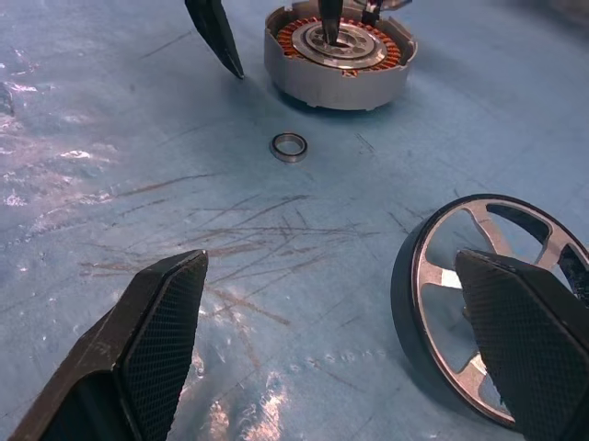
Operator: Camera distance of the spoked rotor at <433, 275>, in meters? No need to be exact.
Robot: about 0.13 m
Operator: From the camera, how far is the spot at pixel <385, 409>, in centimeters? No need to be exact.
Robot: about 13 cm
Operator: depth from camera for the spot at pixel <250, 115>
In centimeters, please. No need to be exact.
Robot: about 22 cm
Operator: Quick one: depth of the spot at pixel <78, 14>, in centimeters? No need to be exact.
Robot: about 27 cm
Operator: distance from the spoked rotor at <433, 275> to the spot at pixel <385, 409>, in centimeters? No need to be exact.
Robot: about 5 cm
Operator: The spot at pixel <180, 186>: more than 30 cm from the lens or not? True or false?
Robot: false
